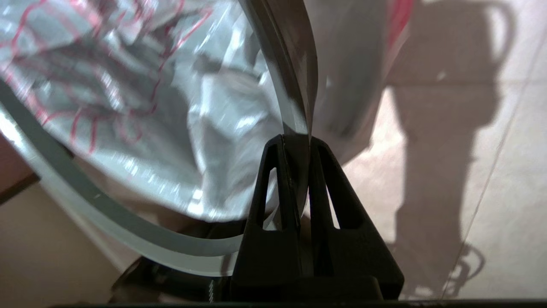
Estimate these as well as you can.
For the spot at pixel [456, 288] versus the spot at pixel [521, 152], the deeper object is the spot at pixel [456, 288].
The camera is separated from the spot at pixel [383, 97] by 38.8 cm.
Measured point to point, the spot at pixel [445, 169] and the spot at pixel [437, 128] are 7.4 cm apart.
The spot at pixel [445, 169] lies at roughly 42.0 cm from the camera.
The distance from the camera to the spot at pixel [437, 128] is 38.9 cm.
